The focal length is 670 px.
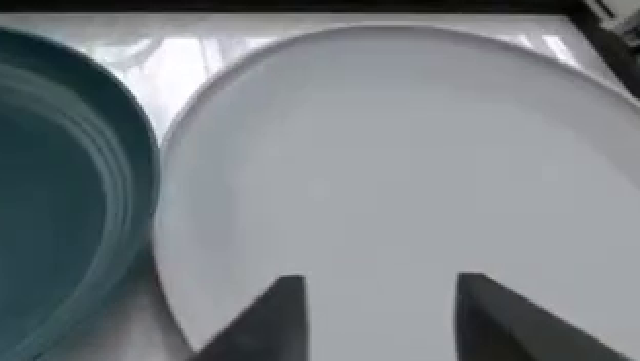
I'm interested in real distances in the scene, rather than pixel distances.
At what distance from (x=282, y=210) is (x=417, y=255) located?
0.058 m

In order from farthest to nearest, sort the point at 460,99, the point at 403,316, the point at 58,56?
the point at 460,99 → the point at 58,56 → the point at 403,316

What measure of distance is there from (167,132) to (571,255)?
0.586ft

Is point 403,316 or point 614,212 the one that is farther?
point 614,212

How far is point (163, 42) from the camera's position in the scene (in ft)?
1.163

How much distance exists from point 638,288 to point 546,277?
0.127 ft

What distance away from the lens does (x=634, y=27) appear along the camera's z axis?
388 millimetres

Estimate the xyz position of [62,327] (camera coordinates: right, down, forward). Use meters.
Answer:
(-0.082, 0.047, 0.209)

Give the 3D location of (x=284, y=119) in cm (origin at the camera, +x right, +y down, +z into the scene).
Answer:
(-1.7, -2.8, 31.0)

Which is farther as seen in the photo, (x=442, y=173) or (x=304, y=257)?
(x=442, y=173)

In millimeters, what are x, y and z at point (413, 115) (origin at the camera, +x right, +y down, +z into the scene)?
(46, -31, 330)

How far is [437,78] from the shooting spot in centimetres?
35.1

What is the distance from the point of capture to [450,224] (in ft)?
0.932

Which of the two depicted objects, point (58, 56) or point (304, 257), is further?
point (58, 56)

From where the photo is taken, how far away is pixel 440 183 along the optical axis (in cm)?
30.0

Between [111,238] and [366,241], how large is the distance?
0.100 meters

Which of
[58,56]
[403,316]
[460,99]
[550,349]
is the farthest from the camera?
[460,99]

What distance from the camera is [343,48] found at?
0.351m

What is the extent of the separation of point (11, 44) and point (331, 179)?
0.155m

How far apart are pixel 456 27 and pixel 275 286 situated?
1.080ft

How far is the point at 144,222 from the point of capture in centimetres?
24.0

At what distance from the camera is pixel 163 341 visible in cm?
23.3

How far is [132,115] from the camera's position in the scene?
27.6 cm
